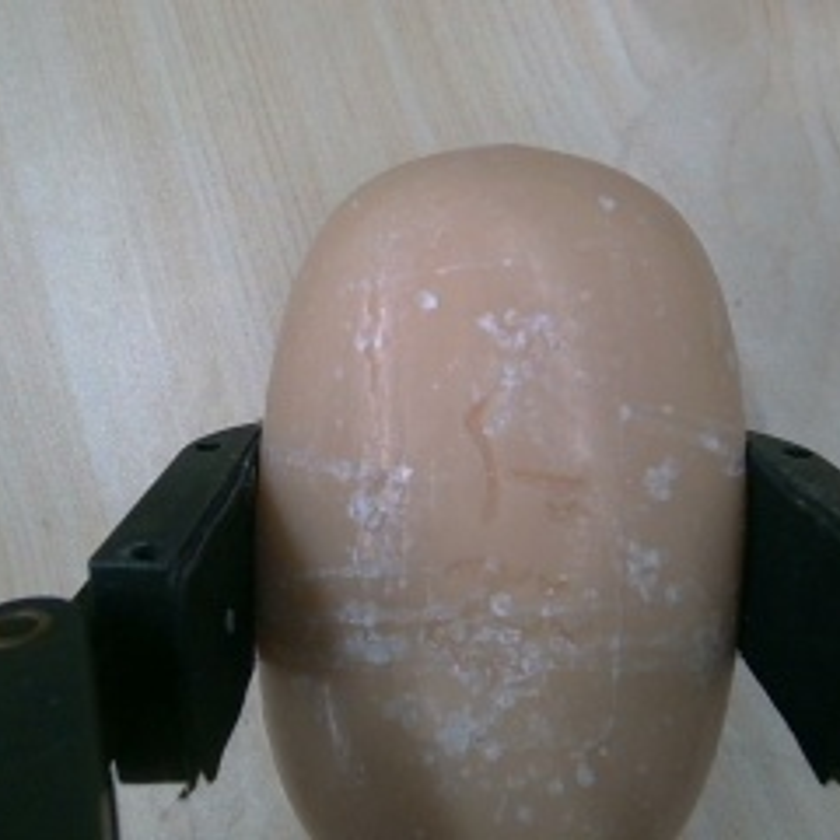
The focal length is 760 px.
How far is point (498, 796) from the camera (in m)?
0.07
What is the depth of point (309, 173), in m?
0.15
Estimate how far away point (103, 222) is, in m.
0.15
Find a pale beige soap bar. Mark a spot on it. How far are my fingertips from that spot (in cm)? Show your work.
Where the fingertips would meet: pixel (475, 463), depth: about 11.2 cm
Pale beige soap bar: pixel (505, 439), depth: about 7.3 cm
Forward = object depth - fingertip depth = 7.3 - 11.2 = -3.9 cm
Right of the fingertips: about 0.0 cm
Down from the fingertips: about -0.5 cm
Distance = sqrt(forward^2 + right^2 + down^2) = sqrt((-3.9)^2 + 0.0^2 + (-0.5)^2) = 3.9 cm
